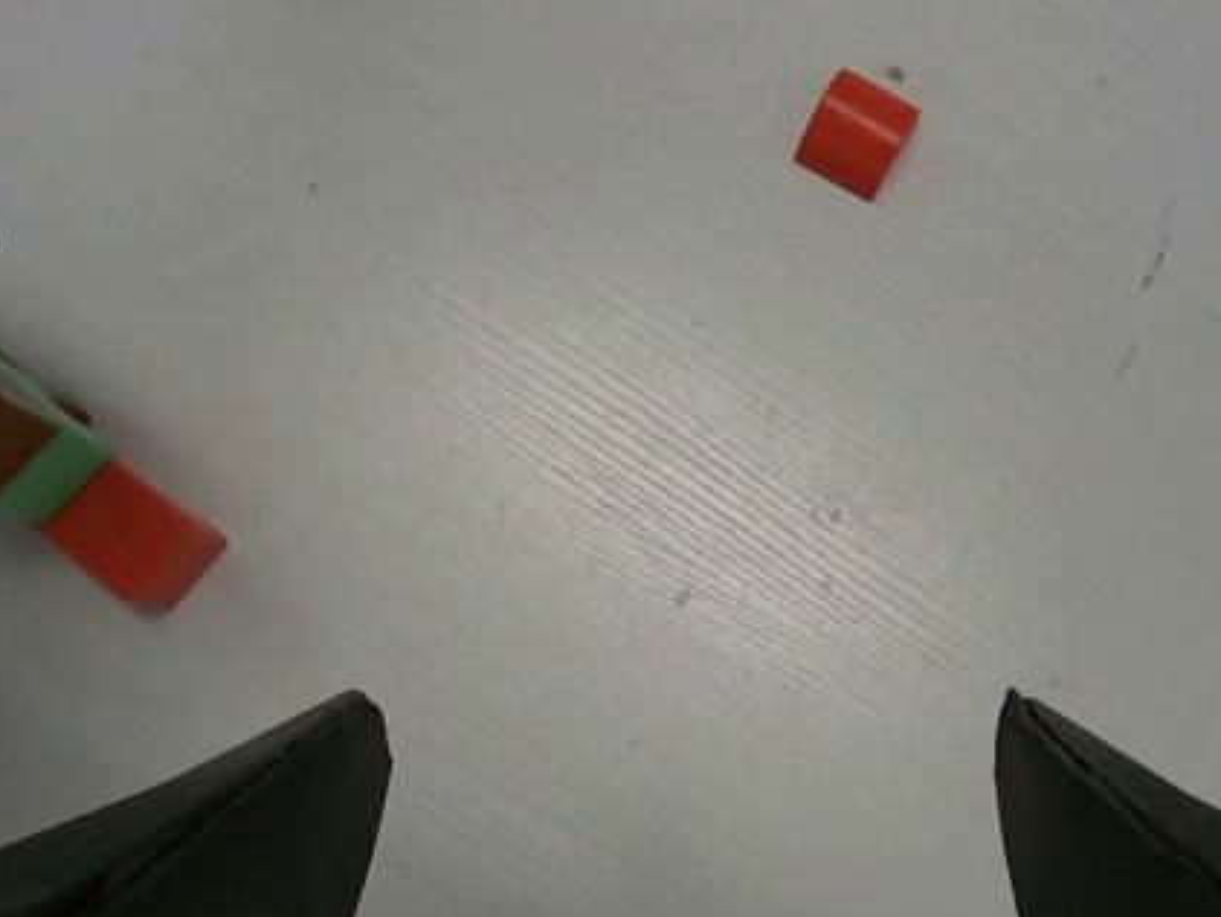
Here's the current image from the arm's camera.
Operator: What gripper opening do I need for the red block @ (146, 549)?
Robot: 0.042m
